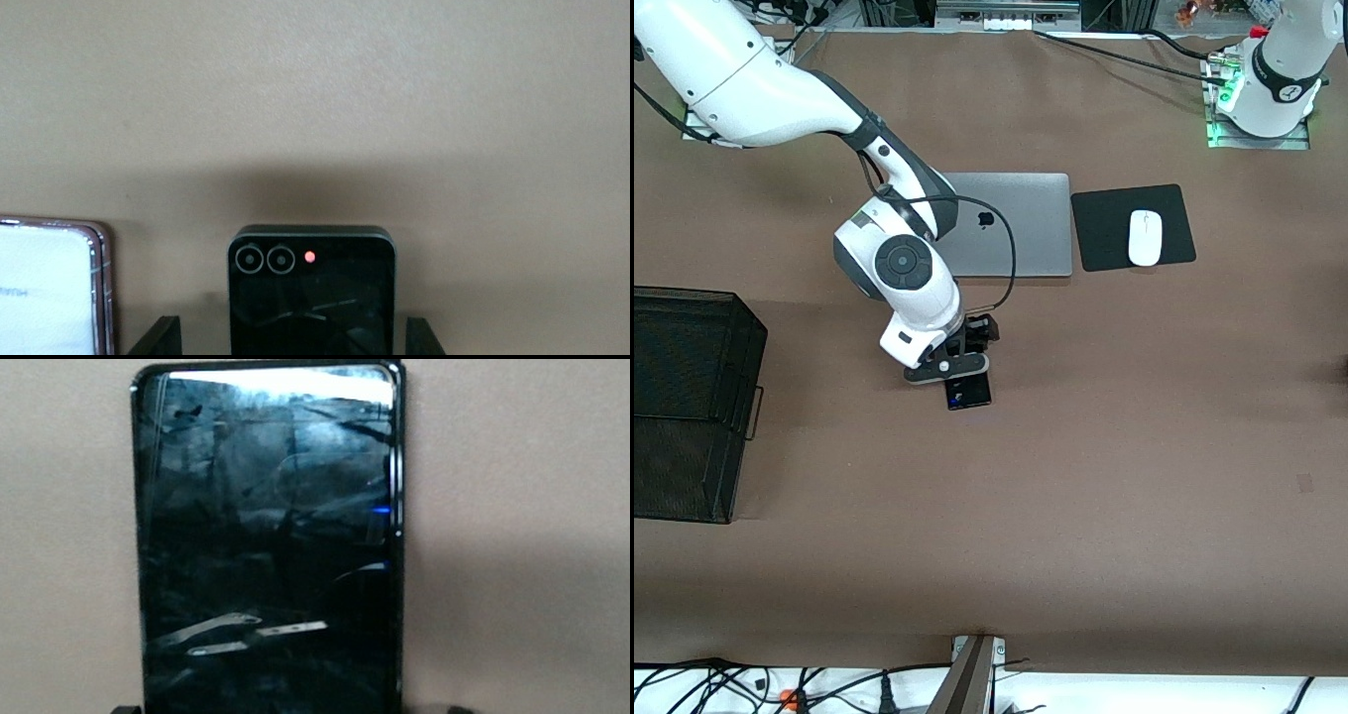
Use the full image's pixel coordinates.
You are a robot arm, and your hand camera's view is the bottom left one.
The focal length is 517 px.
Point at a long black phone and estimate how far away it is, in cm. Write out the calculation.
Location: (266, 586)
Endpoints: (140, 604), (403, 604)
Size in pixels = 403 - 140 = 263 px
Physical size ~ 7.1 cm
Distance = focal length * physical size / size in pixels = 517 * 7.1 / 263 = 14.0 cm
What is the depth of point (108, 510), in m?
0.150
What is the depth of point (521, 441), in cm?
13.2
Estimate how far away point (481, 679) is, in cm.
14.2
